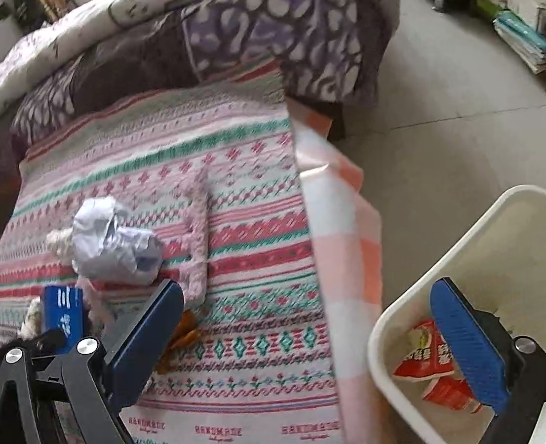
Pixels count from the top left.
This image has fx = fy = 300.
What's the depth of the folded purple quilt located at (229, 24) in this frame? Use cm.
38.6

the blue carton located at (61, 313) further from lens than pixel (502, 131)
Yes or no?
no

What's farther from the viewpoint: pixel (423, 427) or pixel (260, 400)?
pixel (260, 400)

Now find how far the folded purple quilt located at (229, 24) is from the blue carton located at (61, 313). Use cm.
43.8

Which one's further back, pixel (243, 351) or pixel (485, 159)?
pixel (485, 159)

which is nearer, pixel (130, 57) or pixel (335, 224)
pixel (335, 224)

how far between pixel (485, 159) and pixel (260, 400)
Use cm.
59.9

